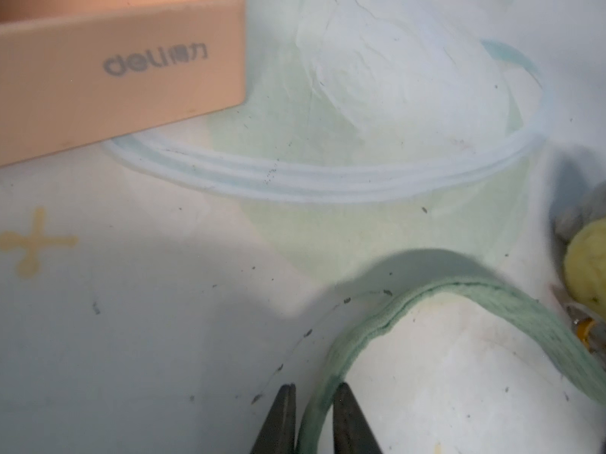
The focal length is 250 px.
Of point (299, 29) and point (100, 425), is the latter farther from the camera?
no
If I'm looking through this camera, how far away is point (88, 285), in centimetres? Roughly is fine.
approx. 9 cm
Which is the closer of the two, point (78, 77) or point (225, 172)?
point (78, 77)
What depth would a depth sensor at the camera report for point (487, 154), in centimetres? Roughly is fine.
approx. 15 cm
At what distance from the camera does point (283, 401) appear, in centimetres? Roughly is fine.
approx. 8 cm
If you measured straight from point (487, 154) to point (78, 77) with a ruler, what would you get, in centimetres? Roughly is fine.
approx. 19 cm
